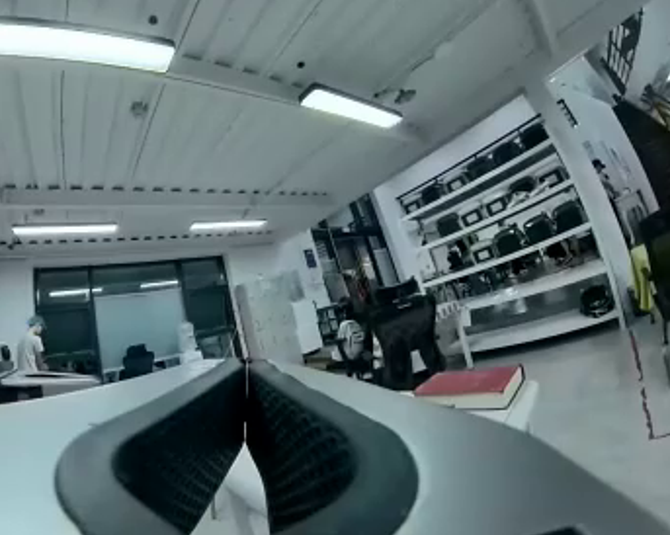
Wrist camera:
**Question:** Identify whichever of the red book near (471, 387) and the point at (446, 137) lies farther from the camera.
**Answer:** the point at (446, 137)

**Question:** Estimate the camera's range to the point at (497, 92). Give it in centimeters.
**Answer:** 312.1 centimeters

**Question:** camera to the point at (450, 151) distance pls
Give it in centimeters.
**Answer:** 710.4 centimeters

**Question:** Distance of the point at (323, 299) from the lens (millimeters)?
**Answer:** 6099 millimeters

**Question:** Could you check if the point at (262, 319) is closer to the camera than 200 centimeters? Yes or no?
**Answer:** no

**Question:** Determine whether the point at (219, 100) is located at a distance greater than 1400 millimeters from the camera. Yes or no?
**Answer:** yes

